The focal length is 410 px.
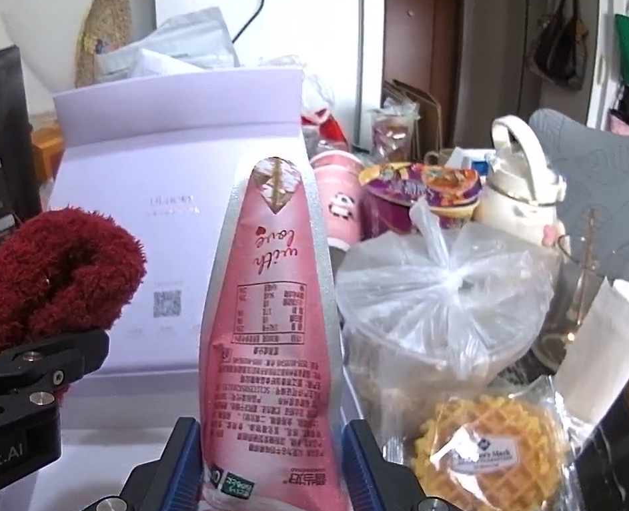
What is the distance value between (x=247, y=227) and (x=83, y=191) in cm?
24.3

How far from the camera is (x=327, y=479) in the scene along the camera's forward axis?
10.1cm

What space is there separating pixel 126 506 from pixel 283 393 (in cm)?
5.5

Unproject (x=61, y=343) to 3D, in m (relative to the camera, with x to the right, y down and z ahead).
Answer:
(-0.088, 0.028, 0.122)

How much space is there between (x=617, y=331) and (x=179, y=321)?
0.292 meters

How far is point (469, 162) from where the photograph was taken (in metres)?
0.560

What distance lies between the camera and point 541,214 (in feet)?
1.225

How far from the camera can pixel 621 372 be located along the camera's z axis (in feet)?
0.718

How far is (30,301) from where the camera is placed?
12.3cm

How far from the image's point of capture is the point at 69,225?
0.143 meters

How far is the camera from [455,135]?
3.545 metres

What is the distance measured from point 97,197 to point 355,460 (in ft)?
0.973

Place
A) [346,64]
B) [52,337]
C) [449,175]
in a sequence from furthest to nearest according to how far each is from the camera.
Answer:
1. [346,64]
2. [449,175]
3. [52,337]

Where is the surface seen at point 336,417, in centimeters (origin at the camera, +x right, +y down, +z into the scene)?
(0.7, 4.6, 11.1)

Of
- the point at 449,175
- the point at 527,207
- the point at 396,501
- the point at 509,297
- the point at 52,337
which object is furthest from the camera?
the point at 449,175

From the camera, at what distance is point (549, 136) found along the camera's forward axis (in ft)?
2.249

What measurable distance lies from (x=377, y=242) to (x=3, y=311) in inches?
9.58

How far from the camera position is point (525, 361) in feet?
1.123

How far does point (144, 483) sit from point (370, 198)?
36.8 cm

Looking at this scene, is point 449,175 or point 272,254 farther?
point 449,175

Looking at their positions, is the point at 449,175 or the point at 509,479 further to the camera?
the point at 449,175

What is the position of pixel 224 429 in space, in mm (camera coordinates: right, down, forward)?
(-25, 49, 106)

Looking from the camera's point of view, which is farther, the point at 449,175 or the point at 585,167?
the point at 585,167
